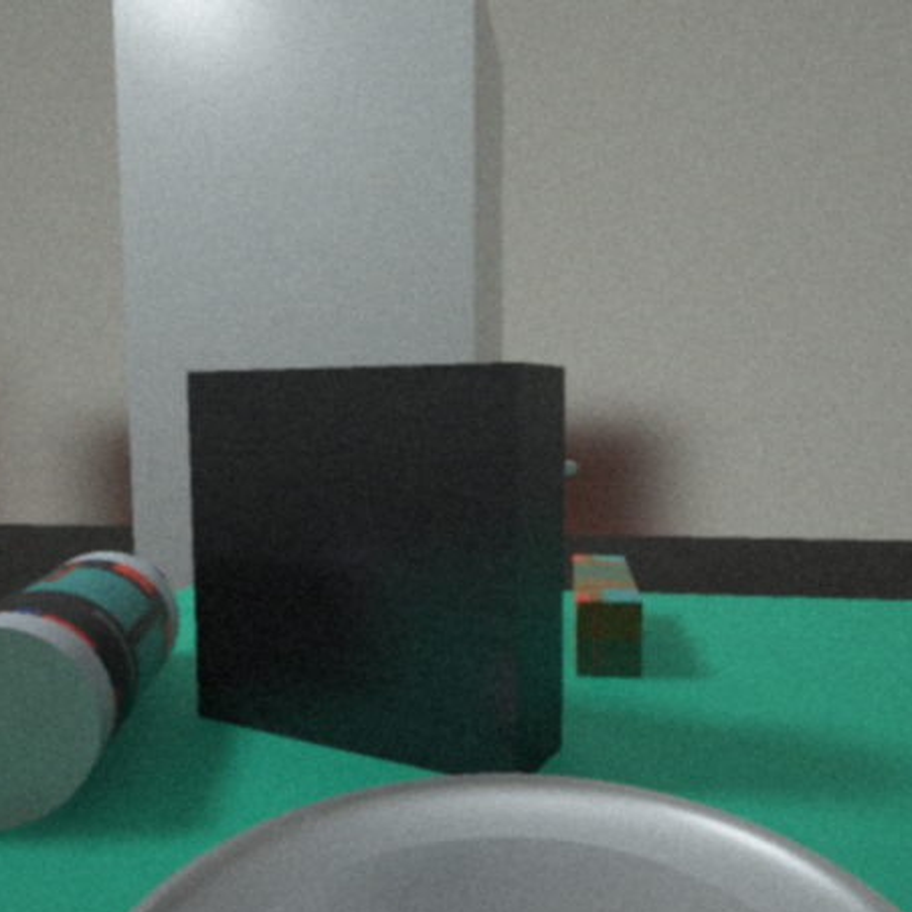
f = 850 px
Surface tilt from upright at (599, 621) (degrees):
0
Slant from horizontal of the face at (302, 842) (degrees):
28
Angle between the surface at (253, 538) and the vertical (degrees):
0
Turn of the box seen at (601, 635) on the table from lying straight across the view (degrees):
83
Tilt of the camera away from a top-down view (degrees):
87
